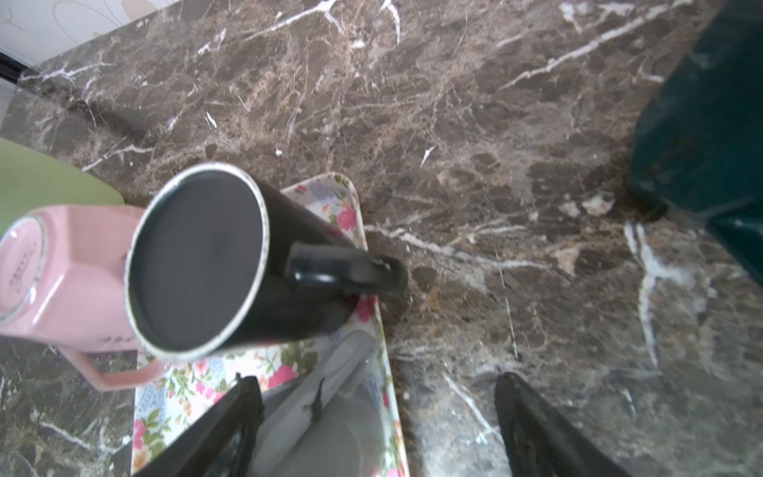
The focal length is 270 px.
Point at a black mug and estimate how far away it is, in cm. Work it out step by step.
Pixel: (242, 272)
Edges: (243, 171), (276, 342)
Size in the image = √((276 - 243)² + (342 - 171)²) = 174 px
Physical size ≈ 7.3 cm
Depth = focal length × physical size / size in the image = 270 × 7.3 / 174 = 11.3 cm
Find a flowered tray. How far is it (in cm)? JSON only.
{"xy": [173, 401], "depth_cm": 21.7}
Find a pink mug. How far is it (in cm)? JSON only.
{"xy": [64, 247], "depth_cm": 11.9}
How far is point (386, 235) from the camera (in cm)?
19.4
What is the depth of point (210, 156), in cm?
27.0
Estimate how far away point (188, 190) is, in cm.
12.4
